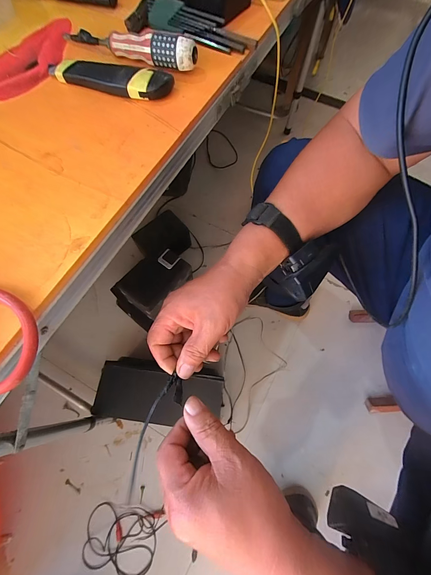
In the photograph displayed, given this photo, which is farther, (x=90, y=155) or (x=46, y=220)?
(x=90, y=155)

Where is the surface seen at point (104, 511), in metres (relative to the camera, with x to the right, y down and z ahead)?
(-0.255, 0.512, 0.598)

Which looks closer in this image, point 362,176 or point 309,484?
point 362,176

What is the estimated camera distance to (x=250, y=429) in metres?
0.663

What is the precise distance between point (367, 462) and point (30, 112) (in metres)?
0.911

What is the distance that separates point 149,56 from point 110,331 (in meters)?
0.638

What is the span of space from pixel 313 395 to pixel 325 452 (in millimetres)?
133

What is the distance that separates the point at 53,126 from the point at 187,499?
15.22 inches

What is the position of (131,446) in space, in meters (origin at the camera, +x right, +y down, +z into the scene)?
(-0.207, 0.391, 0.643)

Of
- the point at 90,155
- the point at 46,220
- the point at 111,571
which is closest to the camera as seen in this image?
the point at 46,220

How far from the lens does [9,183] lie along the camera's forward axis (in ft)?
0.872

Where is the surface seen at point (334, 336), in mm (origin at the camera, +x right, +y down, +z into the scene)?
(335, 138, 733)

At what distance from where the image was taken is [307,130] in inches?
40.28

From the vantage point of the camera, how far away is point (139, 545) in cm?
58.1

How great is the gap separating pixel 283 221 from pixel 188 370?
18.0cm

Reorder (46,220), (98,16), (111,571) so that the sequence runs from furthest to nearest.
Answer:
1. (111,571)
2. (98,16)
3. (46,220)

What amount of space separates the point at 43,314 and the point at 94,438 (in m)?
0.570

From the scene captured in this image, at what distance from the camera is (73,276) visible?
240mm

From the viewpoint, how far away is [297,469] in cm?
63.3

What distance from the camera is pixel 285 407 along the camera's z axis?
0.689 meters

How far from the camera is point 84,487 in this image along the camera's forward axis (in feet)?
2.019

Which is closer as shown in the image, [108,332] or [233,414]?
[233,414]

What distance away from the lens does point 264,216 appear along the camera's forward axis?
0.271 m
